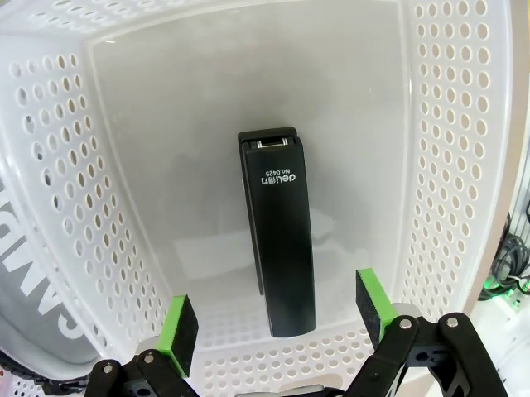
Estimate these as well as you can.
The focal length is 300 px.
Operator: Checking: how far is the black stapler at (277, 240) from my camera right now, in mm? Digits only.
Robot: 149
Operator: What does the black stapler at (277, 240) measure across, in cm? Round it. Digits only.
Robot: 3
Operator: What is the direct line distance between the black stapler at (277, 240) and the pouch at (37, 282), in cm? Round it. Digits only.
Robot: 15
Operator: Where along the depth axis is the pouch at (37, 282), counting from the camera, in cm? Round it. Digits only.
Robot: 15
